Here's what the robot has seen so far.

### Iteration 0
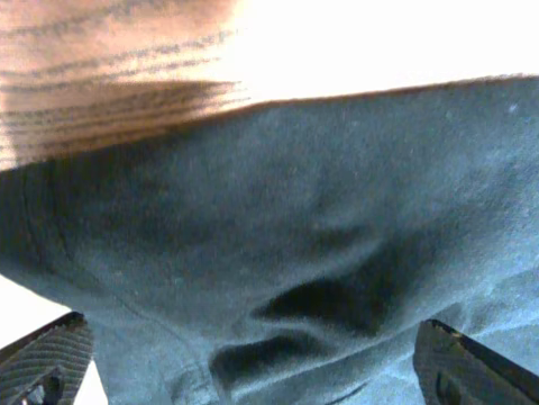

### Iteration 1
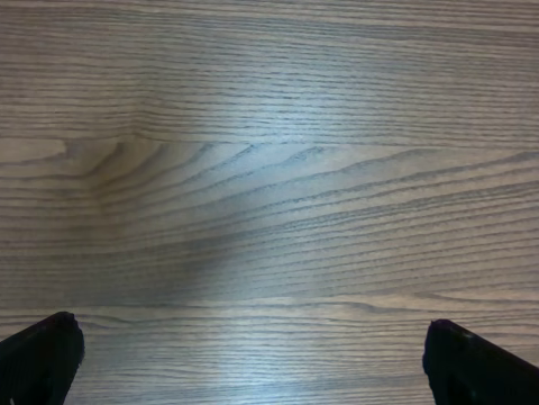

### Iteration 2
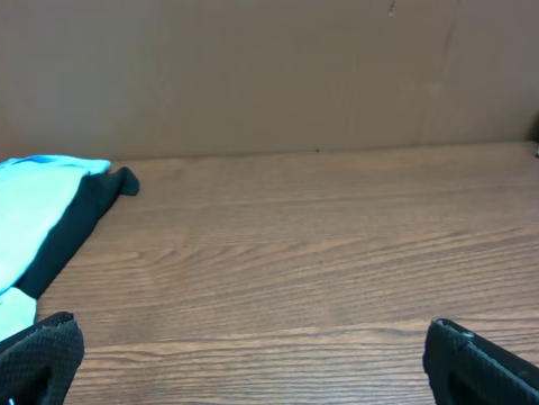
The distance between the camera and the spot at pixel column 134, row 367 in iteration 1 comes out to 27.6 centimetres.
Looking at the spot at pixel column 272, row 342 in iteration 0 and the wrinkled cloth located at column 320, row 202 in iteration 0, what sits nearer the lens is the wrinkled cloth located at column 320, row 202 in iteration 0.
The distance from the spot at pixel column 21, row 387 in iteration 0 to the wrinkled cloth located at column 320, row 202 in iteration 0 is 9.0 centimetres.
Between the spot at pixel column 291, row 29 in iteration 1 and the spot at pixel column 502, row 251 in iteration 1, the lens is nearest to the spot at pixel column 291, row 29 in iteration 1.
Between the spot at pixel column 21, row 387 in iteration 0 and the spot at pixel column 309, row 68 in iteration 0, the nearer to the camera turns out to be the spot at pixel column 21, row 387 in iteration 0.
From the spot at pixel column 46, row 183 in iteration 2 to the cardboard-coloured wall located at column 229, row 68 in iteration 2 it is 30.0 centimetres.
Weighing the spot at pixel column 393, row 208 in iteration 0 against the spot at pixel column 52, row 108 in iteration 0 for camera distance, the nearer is the spot at pixel column 52, row 108 in iteration 0.
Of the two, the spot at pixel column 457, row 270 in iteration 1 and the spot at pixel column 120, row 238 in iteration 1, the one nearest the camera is the spot at pixel column 120, row 238 in iteration 1.
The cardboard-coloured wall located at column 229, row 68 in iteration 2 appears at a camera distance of 53.5 centimetres.
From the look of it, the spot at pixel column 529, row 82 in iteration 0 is 10.6 centimetres from the camera.
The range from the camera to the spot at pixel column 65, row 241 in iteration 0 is 11.4 centimetres.
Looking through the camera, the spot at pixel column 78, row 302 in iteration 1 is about 26.3 centimetres away.
